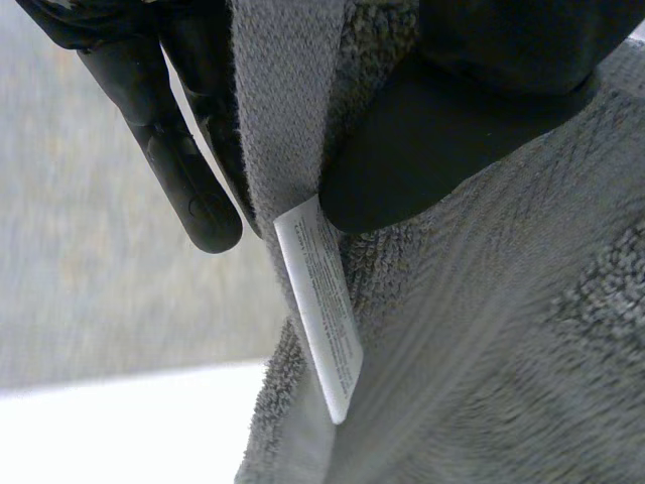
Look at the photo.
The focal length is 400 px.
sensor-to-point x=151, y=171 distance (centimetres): 55.0
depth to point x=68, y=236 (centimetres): 52.3
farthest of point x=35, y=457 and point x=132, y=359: point x=132, y=359
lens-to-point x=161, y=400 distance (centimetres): 49.9
